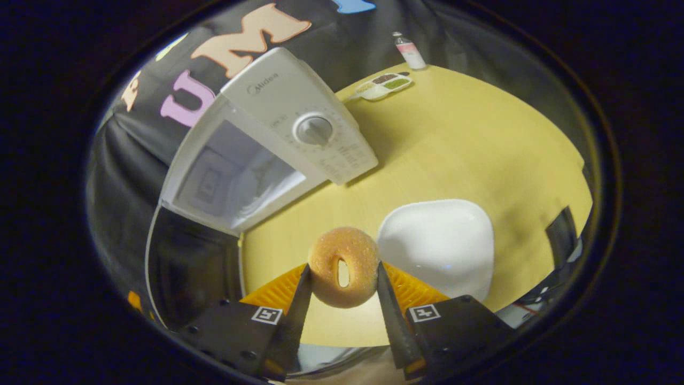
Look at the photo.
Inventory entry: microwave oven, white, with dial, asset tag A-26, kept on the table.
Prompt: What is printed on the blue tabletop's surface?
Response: The tabletop is yellow, not blue, and looks plain.

Prompt: Who's closer to the camera, the white microwave oven near <299, 133> or the divided condiment dish near <382, 85>? Reply in plain English.
Response: Measured from the camera, the closer of the white microwave oven near <299, 133> and the divided condiment dish near <382, 85> is the white microwave oven.

Prompt: Say how far the divided condiment dish near <382, 85> is from pixel <443, 107>. Reply in plain English.
Response: The 3D distance between the divided condiment dish near <382, 85> and pixel <443, 107> comes to 8.3 inches.

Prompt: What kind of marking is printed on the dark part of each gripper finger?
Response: A small black-and-white square marker

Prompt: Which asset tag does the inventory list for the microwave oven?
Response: A-26

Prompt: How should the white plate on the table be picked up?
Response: Grip it by its rim and keep it level as you lift it.

